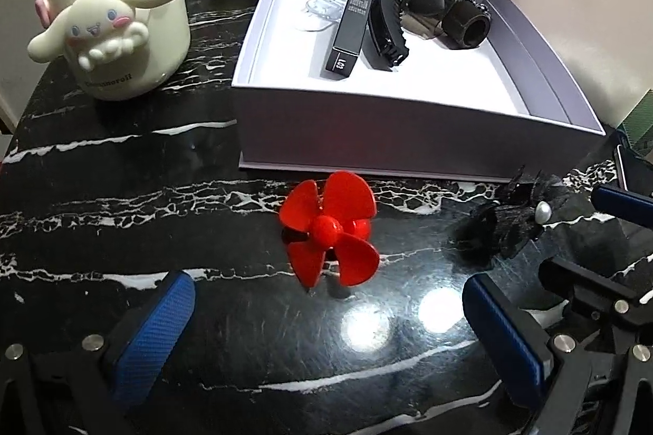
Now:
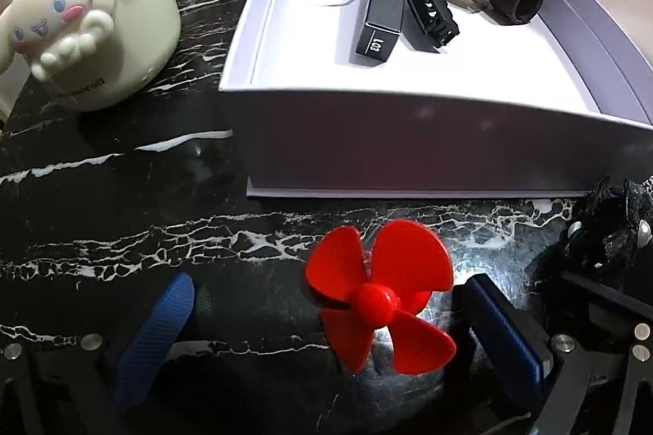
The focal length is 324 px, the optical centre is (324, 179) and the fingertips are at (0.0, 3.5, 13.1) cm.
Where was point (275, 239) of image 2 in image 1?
[258, 198]
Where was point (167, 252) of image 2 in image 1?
[176, 205]
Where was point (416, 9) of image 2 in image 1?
[376, 36]
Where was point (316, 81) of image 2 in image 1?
[297, 85]
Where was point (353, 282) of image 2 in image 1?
[311, 217]
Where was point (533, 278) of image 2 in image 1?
[454, 238]
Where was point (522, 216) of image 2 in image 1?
[448, 193]
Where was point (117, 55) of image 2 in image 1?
[145, 58]
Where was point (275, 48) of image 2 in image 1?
[266, 61]
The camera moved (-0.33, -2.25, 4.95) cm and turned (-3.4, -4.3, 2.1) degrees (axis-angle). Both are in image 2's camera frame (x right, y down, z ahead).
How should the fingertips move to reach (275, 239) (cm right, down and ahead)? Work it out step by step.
Same point in image 1: (258, 198)
Lens distortion: small
Corrected for the turn = (258, 198) rotated by (3.4, 4.3, -2.1) degrees = (283, 181)
Parallax in y = 181 - 239 = -58 px
Pixels from centre = 181 - 179 = 2 px
Depth = (focal length × move down - pixels from centre × move ahead) / parallax = (324 × (-2.25) - 2 × 4.95) / (-58) = (-729 - 9.9) / (-58) = -738.9 / (-58) = 12.7 cm
Right of the camera = (x - centre x) × depth / focal length = (275 - 324) × 12.7 / 324 = -1.9 cm
Down from the camera = (y - centre y) × depth / focal length = (239 - 179) × 12.7 / 324 = 2.4 cm
From the fingertips = (right, down, depth) - fingertips = (-1.9, 2.4, 12.7) - (0.0, 3.5, 13.1) = (-1.9, -1.1, -0.4) cm
Between the fingers? maybe
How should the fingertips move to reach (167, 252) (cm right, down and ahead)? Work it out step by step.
Same point in image 1: (176, 205)
Lens distortion: significant, but it mostly cancels in the depth
Corrected for the turn = (176, 205) rotated by (3.4, 4.3, -2.1) degrees = (206, 190)
Parallax in y = 190 - 252 = -62 px
Pixels from centre = 190 - 179 = 11 px
Depth = (focal length × move down - pixels from centre × move ahead) / parallax = (324 × (-2.25) - 11 × 4.95) / (-62) = (-729 - 54.45) / (-62) = -783.45 / (-62) = 12.6 cm
Right of the camera ≈ -6.8 cm
Down from the camera ≈ 3.1 cm
From the fingertips = (right, down, depth) - fingertips = (-6.8, 3.1, 12.6) - (0.0, 3.5, 13.1) = (-6.8, -0.4, -0.5) cm
Between the fingers? no
